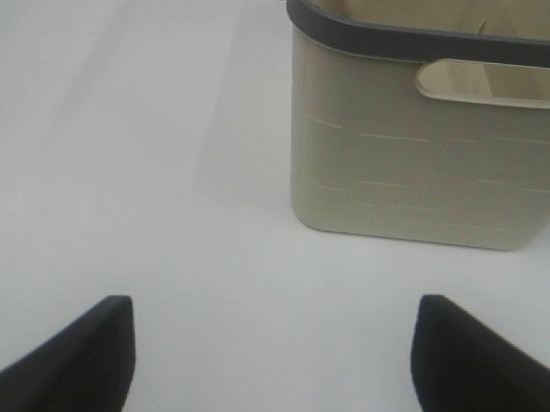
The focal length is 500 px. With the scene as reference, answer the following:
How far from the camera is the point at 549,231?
435 millimetres

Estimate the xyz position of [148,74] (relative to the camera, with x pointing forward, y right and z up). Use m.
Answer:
(0.538, -0.136, 0.142)

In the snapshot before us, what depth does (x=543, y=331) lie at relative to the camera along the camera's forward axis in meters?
0.377

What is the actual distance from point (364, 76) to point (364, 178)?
90mm

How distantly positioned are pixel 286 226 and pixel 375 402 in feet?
0.505

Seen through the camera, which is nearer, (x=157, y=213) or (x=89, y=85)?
(x=157, y=213)

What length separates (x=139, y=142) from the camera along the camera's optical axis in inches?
18.74

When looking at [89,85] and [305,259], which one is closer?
[305,259]

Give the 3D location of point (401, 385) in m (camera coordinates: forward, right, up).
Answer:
(0.347, 0.087, -0.124)

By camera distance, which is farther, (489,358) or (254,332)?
(254,332)

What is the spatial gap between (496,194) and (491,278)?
0.270 ft

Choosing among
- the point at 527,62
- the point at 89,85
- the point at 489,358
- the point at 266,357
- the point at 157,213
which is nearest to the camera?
the point at 489,358

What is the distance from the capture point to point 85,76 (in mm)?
530

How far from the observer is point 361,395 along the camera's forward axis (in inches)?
13.46

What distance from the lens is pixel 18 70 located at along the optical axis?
53.1 cm

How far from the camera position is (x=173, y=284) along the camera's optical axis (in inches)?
15.25

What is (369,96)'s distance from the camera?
299 mm

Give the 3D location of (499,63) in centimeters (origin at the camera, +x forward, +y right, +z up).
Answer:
(27.4, 12.2, 7.8)

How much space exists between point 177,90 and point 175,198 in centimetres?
14.5

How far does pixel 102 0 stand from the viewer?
2.029ft

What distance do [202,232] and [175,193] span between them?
0.163 feet

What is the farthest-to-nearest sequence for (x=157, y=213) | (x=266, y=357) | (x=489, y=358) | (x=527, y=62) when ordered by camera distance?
(x=157, y=213)
(x=266, y=357)
(x=527, y=62)
(x=489, y=358)

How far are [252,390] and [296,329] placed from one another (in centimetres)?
5.4
